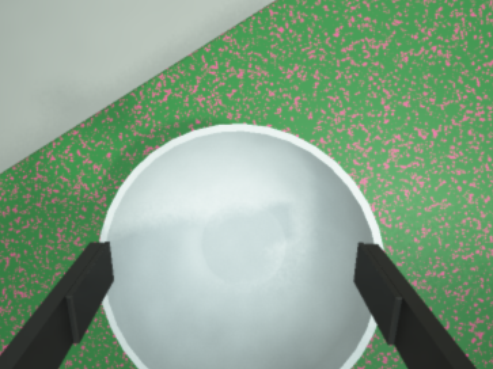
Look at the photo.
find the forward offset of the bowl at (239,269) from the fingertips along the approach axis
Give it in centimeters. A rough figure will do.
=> 5 cm
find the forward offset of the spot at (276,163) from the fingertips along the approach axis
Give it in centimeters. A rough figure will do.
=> 5 cm
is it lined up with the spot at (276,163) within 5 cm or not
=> Yes
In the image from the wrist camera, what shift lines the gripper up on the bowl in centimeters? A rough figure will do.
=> Right by 0 cm, then down by 4 cm
